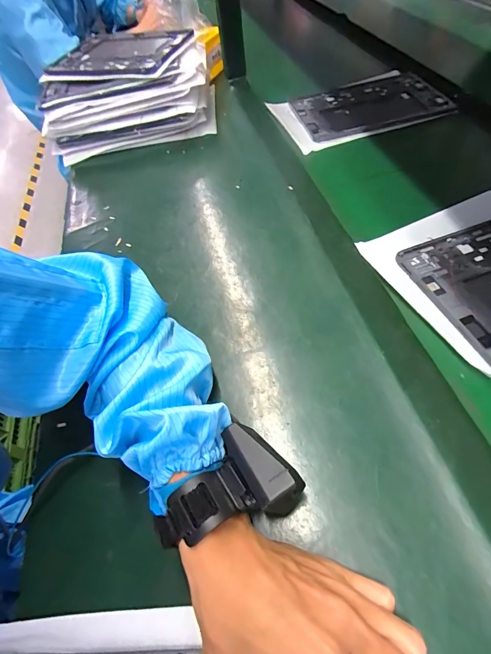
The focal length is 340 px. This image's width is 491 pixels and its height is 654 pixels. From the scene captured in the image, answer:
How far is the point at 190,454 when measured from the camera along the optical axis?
244 mm

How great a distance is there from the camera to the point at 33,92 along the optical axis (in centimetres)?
102.2

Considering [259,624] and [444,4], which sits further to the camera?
[444,4]

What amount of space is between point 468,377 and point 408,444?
0.09 metres

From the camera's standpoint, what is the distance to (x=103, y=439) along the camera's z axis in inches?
9.87

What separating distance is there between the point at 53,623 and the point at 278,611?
0.18 meters

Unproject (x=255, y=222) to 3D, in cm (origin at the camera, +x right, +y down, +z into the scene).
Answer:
(1.4, -14.5, 46.7)

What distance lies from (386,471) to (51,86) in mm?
828

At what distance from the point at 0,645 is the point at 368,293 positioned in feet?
1.41

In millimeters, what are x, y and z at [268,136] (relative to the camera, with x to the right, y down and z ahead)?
(40, -342, 605)

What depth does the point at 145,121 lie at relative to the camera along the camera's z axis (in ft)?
2.00

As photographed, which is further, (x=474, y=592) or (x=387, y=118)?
(x=387, y=118)

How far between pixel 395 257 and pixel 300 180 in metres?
0.20

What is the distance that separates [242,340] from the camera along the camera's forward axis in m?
0.36

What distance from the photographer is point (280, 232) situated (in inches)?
17.67

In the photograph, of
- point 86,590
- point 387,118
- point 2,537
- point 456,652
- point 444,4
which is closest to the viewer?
point 456,652

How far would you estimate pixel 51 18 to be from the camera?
0.84 meters

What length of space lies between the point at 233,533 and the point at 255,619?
48mm

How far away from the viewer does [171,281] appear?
43.1 cm

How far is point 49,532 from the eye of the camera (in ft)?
0.93

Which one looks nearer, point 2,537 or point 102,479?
point 102,479

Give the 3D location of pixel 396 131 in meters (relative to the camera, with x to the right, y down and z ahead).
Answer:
(0.260, -0.336, 0.579)

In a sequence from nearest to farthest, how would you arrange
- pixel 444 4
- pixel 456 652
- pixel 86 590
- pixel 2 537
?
pixel 456 652
pixel 86 590
pixel 2 537
pixel 444 4
